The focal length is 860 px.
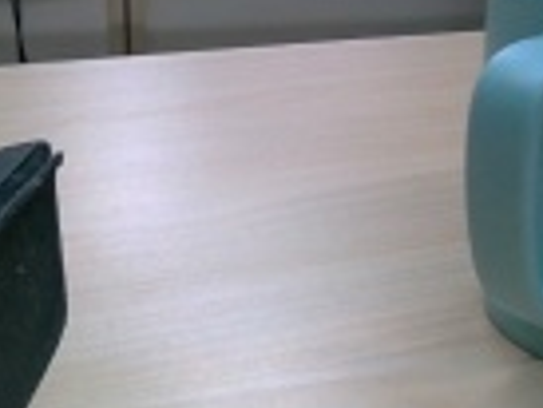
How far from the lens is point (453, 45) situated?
0.557 meters

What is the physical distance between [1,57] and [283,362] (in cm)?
129.7

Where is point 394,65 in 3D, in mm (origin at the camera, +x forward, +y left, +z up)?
(513, -74, 84)

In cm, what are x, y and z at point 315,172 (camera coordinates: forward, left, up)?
(35.6, -1.8, 1.4)

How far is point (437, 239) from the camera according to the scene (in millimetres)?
302

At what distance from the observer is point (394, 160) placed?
1.211ft

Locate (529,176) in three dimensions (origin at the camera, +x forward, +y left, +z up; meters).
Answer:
(0.176, -0.053, 0.006)

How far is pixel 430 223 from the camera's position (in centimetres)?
31.2

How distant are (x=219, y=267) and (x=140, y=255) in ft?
0.091

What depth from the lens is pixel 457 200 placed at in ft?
1.091

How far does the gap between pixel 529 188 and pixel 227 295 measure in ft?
0.381

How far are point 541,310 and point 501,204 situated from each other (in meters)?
0.037

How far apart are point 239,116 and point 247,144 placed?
4.2cm

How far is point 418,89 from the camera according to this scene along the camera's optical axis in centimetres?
46.8

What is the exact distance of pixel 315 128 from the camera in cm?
40.7

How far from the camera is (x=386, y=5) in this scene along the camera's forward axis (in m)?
1.673

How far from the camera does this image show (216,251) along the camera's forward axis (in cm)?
29.2

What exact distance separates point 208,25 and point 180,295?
4.395ft
